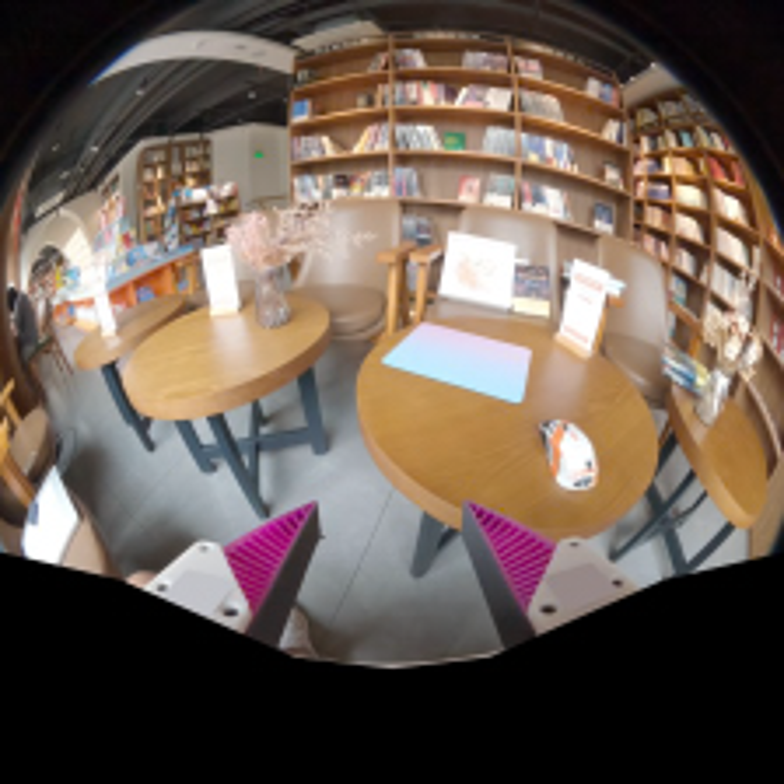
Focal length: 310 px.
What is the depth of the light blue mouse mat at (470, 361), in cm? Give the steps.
Physical size ≈ 26.2 cm
Edges: (402, 342), (527, 377)
Size in pixels = √((527 − 402)² + (377 − 342)²) = 130 px
Depth = focal length × physical size / size in pixels = 310 × 26.2 / 130 = 62.5 cm
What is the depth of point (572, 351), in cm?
63.5
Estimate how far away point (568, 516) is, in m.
0.30
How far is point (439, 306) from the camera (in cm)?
106.7
